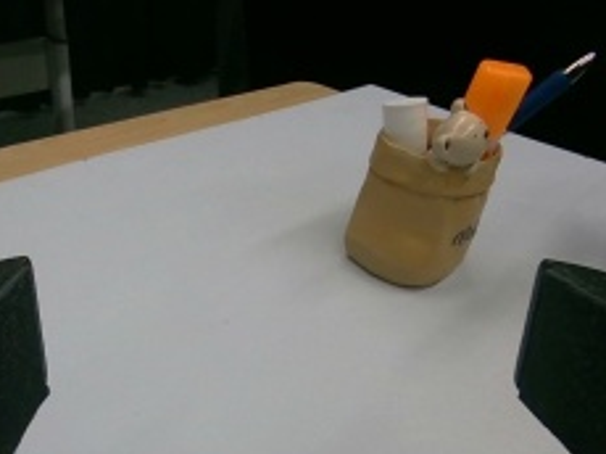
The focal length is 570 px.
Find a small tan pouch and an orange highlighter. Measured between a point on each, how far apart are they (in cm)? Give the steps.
Small tan pouch: pixel (420, 201), depth ≈ 31.6 cm
Orange highlighter: pixel (501, 80), depth ≈ 28.8 cm
Offset across the image ≈ 6.5 cm
Depth offset = 31.6 − 28.8 = 2.8 cm
Distance = √(offset across the image² + depth offset²) = √(6.5² + 2.8²) = 7.1 cm
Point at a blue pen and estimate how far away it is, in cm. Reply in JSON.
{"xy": [554, 83], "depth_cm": 31.3}
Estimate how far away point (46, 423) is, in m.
0.24
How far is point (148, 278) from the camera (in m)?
0.33
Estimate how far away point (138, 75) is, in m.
2.52
